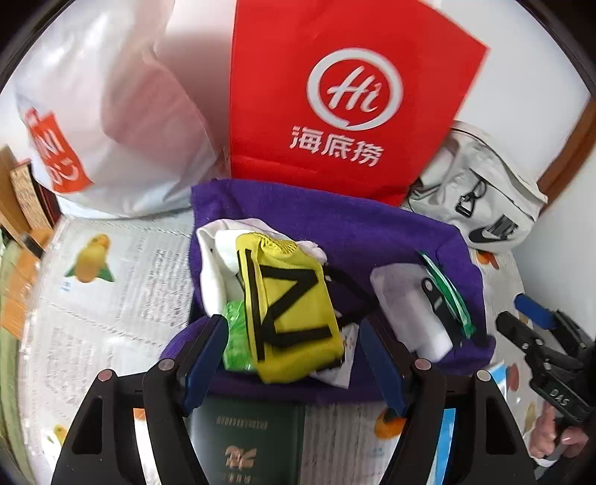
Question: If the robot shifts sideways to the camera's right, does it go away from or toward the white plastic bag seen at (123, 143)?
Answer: away from

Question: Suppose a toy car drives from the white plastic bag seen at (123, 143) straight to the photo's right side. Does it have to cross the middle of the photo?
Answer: yes

